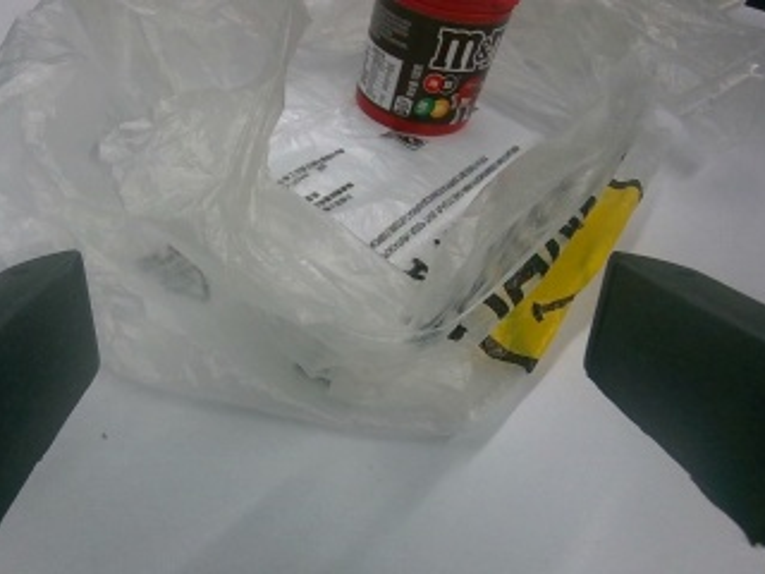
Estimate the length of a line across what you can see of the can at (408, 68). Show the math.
True size: about 6.2 cm
Edges: (362, 68), (488, 68)
Size in the image = 488 - 362 = 126 px
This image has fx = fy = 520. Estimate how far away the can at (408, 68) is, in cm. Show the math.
Depth = focal length * true size / size in the image = 520 * 6.2 / 126 = 25.6 cm
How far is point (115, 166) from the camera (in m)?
0.123
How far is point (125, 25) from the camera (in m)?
0.164
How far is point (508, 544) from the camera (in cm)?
13.7
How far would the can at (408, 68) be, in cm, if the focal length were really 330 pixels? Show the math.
Depth = focal length * true size / size in the image = 330 * 6.2 / 126 = 16.2 cm
